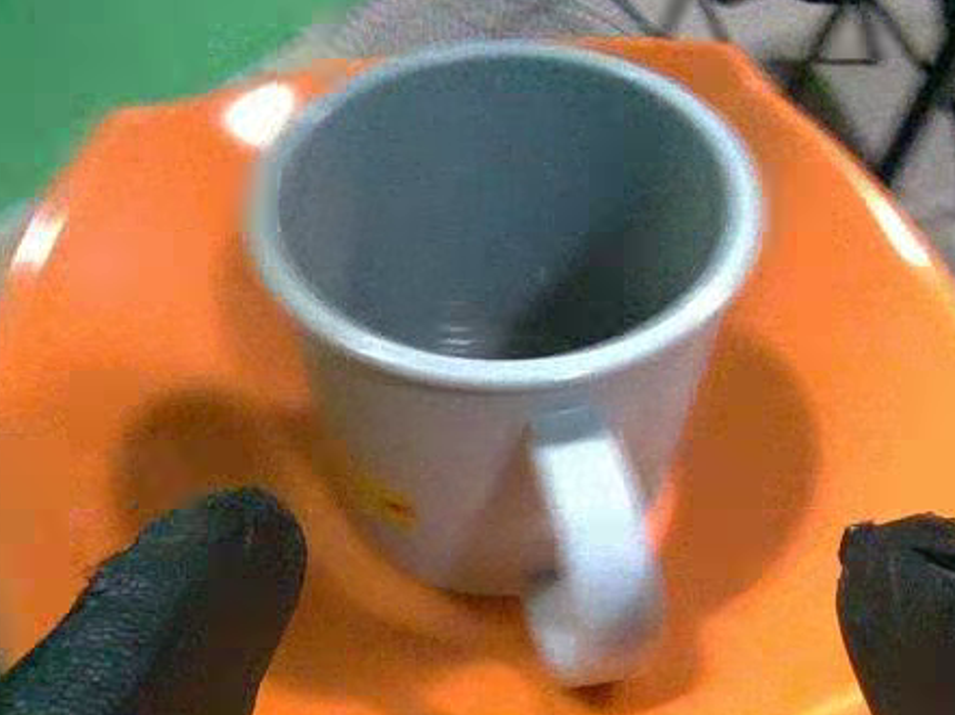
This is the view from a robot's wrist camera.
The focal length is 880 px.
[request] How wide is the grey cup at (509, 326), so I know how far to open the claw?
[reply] 7.7 cm.
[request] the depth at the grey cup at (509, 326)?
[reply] 20.2 cm.
